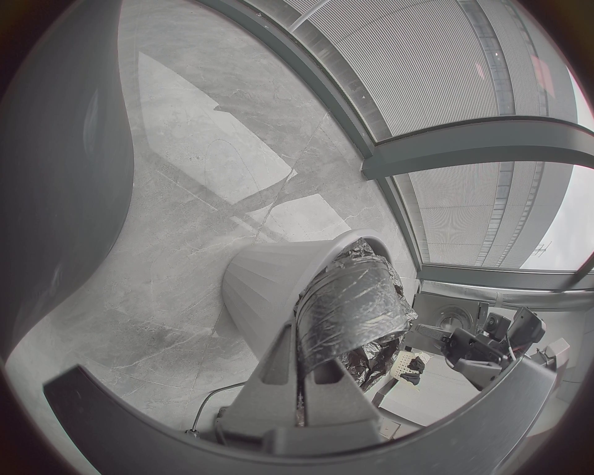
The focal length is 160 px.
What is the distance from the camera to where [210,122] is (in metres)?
0.256

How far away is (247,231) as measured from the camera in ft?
1.058

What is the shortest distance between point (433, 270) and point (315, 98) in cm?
177.0

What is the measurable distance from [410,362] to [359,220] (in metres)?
1.615

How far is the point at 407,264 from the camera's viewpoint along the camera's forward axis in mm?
1132

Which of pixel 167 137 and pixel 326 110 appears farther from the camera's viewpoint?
pixel 326 110

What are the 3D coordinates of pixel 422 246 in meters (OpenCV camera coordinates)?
(1.074, 0.068, 1.165)

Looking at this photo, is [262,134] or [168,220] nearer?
[168,220]

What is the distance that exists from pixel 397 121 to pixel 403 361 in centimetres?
193.3

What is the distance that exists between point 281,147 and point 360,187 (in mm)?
388

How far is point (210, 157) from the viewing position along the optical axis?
0.266 metres

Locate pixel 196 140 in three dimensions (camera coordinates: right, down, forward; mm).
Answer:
(-192, -187, 244)

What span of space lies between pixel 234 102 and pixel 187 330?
489 millimetres

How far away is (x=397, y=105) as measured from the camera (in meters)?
0.420

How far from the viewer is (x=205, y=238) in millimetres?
269

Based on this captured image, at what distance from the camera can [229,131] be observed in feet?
0.931

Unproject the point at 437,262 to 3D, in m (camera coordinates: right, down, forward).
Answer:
(1.383, 0.233, 1.256)

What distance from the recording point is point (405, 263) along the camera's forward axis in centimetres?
107.1

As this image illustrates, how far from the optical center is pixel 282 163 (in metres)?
0.374

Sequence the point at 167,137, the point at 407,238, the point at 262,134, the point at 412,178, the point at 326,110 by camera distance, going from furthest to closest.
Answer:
the point at 407,238, the point at 412,178, the point at 326,110, the point at 262,134, the point at 167,137

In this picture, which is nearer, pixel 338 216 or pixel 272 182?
pixel 272 182

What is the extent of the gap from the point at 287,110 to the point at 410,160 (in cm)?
44.9

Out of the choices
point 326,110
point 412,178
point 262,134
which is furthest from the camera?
point 412,178
